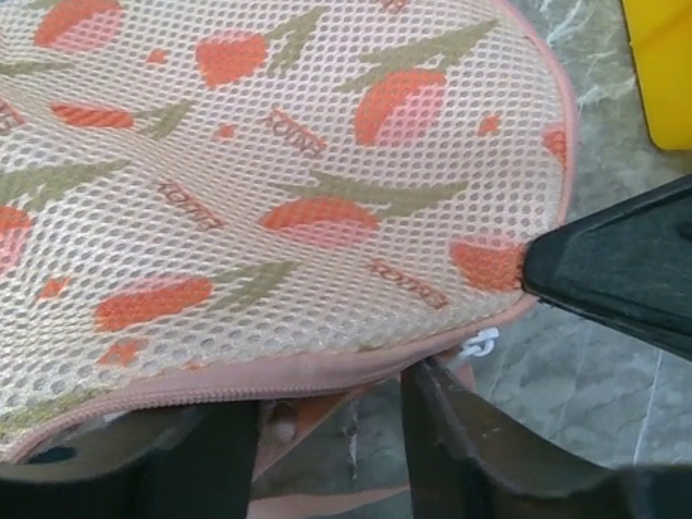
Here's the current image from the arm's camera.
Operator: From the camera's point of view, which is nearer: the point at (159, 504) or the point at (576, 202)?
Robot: The point at (159, 504).
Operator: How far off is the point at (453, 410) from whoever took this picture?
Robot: 96 mm.
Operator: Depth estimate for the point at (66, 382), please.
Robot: 111 mm.
